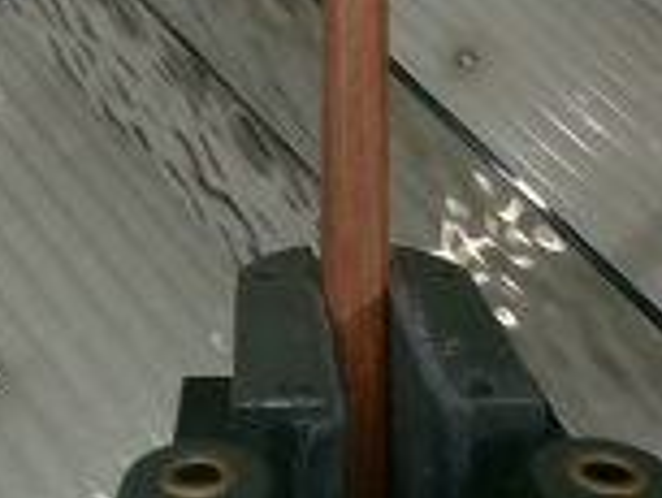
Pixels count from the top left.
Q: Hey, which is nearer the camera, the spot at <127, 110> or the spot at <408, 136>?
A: The spot at <408, 136>
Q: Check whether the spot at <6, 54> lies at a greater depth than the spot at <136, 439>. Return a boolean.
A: True
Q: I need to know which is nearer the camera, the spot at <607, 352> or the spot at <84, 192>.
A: The spot at <607, 352>
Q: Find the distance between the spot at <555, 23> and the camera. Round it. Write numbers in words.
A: Thirty-four centimetres
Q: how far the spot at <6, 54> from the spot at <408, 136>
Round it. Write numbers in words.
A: Fifteen centimetres
